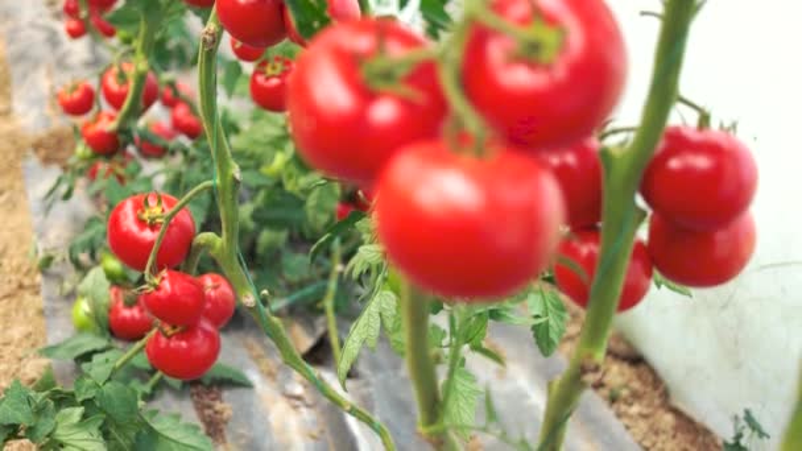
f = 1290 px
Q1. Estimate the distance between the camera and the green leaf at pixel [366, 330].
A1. 98.2 cm.

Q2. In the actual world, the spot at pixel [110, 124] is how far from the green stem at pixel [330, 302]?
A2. Around 33.0 cm.

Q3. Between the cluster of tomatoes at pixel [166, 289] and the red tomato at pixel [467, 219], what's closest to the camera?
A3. It's the red tomato.

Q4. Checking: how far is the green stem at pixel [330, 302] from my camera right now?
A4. 131.7 cm from the camera.

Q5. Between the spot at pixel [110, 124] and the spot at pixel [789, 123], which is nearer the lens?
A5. Pretty sure it's the spot at pixel [789, 123].

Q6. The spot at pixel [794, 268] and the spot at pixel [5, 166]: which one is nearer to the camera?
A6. Going with the spot at pixel [794, 268].

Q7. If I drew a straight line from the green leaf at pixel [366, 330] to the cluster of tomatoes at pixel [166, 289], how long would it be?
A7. It's about 16.8 cm.

